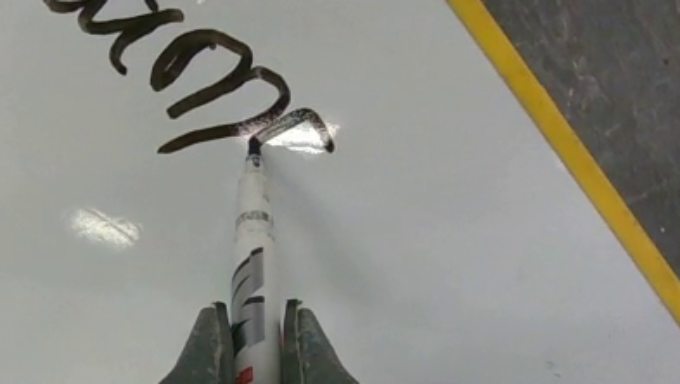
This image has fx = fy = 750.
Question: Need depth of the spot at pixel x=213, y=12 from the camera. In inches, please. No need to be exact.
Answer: Around 7 inches

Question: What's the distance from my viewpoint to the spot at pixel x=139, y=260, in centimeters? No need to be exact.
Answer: Around 20 centimeters

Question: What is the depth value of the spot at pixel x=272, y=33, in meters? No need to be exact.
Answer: Around 0.18 meters

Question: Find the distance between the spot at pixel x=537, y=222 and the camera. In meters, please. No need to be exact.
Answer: Around 0.18 meters

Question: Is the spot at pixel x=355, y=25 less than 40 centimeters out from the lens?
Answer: Yes

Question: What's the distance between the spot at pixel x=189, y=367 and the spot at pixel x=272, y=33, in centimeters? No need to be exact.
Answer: Around 10 centimeters

